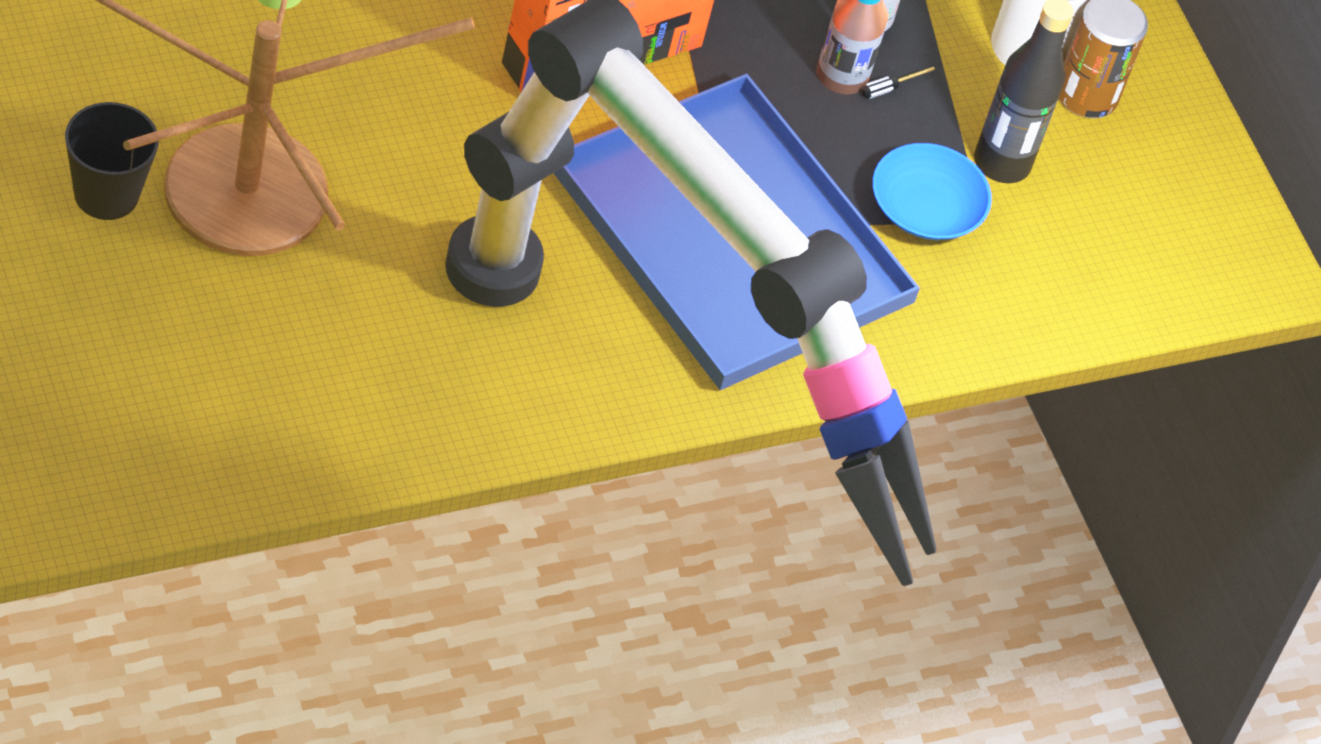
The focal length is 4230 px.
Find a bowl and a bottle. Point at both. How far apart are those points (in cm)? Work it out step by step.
Bowl: pixel (931, 191), depth ≈ 419.2 cm
Bottle: pixel (1025, 99), depth ≈ 412.0 cm
Difference across the image ≈ 12.2 cm
Depth difference = 419.2 - 412.0 = 7.2 cm
Straight-line distance = √(difference across the image² + depth difference²) = √(12.2² + 7.2²) = 14.2 cm
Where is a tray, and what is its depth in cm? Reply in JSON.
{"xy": [697, 255], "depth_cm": 409.6}
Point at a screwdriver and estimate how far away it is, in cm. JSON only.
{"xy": [887, 84], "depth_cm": 425.3}
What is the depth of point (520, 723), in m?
4.83
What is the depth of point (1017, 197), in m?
4.21
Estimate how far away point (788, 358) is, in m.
4.04
